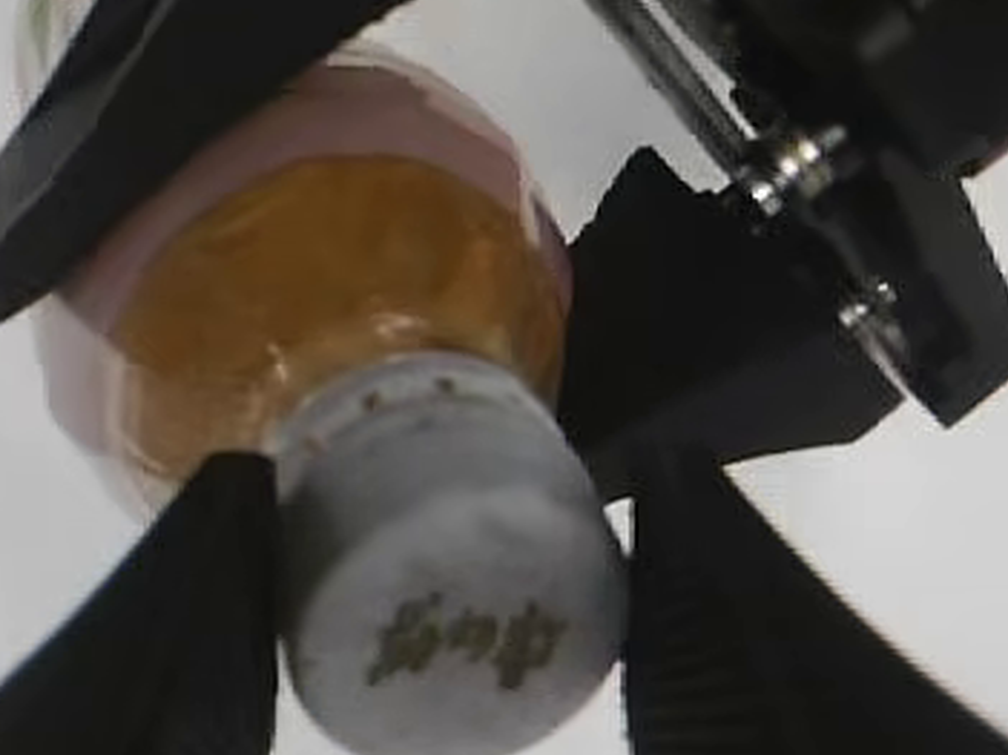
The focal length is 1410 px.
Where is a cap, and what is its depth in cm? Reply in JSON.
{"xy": [449, 561], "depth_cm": 10.6}
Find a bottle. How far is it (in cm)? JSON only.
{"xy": [334, 297], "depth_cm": 14.1}
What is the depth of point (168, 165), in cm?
14.0
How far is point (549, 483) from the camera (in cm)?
11.0
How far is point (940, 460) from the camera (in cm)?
41.1
